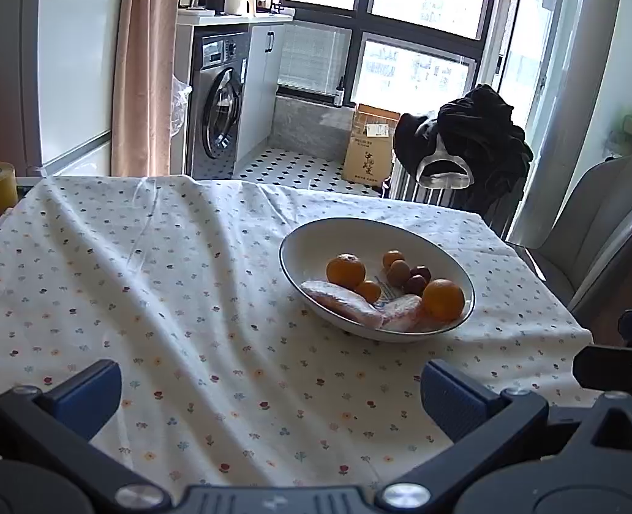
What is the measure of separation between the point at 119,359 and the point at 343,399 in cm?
18.3

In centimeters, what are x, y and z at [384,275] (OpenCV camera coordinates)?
(7.8, 2.1, 51.5)

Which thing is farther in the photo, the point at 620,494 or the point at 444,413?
the point at 444,413

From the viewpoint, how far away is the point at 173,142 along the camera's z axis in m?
1.61

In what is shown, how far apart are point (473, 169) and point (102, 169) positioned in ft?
3.67

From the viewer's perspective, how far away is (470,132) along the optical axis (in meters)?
1.30

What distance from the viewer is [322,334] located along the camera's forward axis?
1.365 ft

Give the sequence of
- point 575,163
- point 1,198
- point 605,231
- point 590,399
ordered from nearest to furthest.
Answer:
1. point 590,399
2. point 1,198
3. point 605,231
4. point 575,163

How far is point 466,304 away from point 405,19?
2.68 m

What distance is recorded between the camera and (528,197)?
1.42 m

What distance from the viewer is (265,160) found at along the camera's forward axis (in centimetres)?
281.0

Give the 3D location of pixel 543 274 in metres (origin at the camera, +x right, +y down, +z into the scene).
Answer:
(0.695, 0.054, 1.265)

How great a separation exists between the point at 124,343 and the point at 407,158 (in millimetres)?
1206

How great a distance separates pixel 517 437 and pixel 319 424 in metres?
0.27

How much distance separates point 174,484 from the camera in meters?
0.26

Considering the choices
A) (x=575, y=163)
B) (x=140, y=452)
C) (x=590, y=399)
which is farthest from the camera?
(x=575, y=163)

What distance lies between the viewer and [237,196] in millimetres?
633

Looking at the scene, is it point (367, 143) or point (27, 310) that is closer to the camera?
point (27, 310)

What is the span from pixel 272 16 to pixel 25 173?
1.84 meters

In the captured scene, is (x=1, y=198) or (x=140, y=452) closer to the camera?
(x=140, y=452)

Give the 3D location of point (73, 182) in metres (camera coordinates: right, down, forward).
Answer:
(-0.347, -0.109, 0.584)

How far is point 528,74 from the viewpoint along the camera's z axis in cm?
185.2

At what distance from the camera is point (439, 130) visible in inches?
53.49
